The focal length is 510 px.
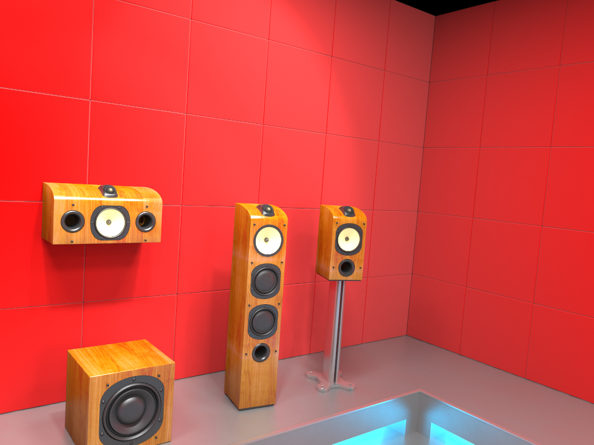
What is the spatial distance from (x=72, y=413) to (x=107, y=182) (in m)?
1.09

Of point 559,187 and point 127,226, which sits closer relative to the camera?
point 127,226

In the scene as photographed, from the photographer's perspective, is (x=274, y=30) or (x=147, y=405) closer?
(x=147, y=405)

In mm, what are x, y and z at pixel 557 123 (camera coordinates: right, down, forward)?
(1615, -616, 3186)

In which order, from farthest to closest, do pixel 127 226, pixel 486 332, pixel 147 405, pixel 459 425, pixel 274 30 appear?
pixel 486 332 → pixel 274 30 → pixel 459 425 → pixel 127 226 → pixel 147 405

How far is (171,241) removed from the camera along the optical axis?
2.82 m

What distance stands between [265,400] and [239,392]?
0.16 metres

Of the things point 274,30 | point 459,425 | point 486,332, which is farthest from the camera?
point 486,332

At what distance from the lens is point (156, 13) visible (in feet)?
8.64

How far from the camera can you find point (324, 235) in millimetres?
2958

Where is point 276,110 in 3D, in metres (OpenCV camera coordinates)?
(-0.13, -0.69, 3.14)

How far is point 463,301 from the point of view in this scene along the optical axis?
371cm

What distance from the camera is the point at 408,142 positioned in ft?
12.8

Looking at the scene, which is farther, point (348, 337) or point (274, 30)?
point (348, 337)

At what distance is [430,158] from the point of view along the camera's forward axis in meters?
3.96

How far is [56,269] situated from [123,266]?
325mm

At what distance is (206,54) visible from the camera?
2.82 m

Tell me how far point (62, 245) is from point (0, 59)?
873 millimetres

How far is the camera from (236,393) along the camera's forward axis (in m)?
2.64

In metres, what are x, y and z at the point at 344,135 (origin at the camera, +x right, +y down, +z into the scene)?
(0.32, -0.59, 3.50)

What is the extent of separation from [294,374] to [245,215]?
3.74ft

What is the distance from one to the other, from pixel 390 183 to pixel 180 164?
5.49 ft

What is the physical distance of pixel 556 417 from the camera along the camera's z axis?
2.79 m
